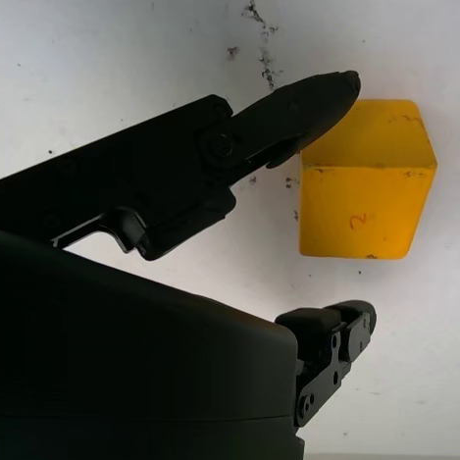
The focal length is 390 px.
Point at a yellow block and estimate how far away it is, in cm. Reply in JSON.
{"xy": [366, 178], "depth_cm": 13.6}
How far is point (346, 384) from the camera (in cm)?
38.8
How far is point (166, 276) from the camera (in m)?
0.274
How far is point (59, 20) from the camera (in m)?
0.151
